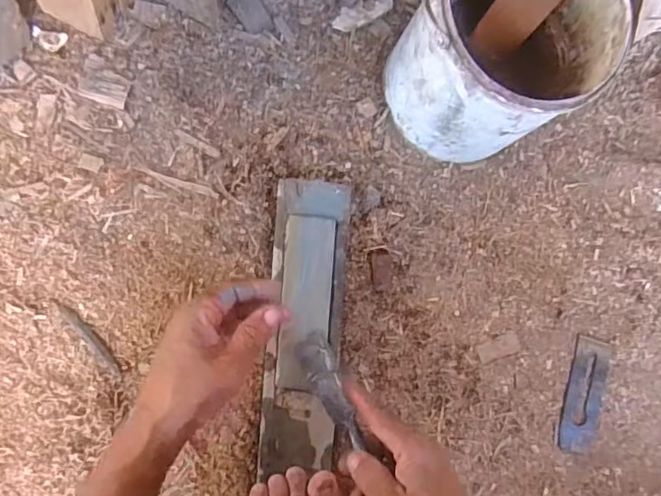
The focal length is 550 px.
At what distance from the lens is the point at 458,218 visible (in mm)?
640

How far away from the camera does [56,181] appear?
0.580m

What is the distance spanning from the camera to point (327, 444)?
559mm

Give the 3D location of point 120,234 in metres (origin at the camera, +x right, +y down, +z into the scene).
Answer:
(-0.223, -0.012, 0.588)

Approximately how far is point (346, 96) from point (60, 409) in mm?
459

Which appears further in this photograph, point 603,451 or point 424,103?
point 603,451

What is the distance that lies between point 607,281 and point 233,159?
464 millimetres

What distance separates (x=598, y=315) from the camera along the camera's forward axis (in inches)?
25.76

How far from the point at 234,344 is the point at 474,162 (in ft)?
1.226

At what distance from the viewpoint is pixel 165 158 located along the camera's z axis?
1.986ft

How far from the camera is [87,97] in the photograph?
603mm

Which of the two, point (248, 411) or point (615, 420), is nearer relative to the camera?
point (248, 411)

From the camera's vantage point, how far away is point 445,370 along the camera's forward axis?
2.005 ft

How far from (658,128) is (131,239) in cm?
64.9

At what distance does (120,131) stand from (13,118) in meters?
0.108

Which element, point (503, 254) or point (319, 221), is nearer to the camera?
point (319, 221)

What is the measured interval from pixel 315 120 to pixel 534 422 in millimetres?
430

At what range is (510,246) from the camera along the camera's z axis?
2.119 feet

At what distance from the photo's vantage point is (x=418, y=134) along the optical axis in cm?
61.5

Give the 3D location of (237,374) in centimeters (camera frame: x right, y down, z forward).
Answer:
(-6.9, 9.6, 40.5)

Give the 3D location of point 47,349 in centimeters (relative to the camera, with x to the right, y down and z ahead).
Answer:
(-29.5, 10.8, 57.1)
